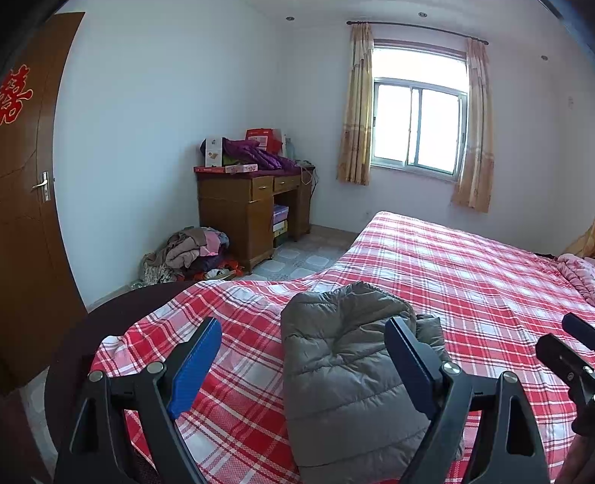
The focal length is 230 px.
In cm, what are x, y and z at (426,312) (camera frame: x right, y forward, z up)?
(33.7, 52.3, -18.2)

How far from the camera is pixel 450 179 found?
1936 mm

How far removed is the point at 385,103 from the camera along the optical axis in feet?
6.764

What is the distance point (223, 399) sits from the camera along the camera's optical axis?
0.939 ft

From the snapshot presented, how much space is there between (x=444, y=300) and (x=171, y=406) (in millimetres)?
713

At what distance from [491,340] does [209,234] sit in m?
1.752

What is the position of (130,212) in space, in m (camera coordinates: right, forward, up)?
(-1.171, 1.314, 0.226)

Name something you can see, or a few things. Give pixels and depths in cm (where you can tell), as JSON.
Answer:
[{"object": "curtained window", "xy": [417, 127]}, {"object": "wooden desk", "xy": [247, 215], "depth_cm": 169.2}, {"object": "red-and-white plaid bedspread", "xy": [468, 282], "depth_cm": 67.6}]

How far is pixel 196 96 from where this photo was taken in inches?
59.84

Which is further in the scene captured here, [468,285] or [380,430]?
[468,285]

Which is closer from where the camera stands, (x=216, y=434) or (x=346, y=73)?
(x=216, y=434)

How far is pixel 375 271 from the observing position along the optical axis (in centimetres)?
72.9

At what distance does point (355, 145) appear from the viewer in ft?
7.190

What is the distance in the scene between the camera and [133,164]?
1241 mm

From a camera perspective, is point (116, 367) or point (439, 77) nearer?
point (116, 367)

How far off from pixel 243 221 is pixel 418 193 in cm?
172.9

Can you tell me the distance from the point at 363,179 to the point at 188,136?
170.7 centimetres

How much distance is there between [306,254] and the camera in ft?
7.219
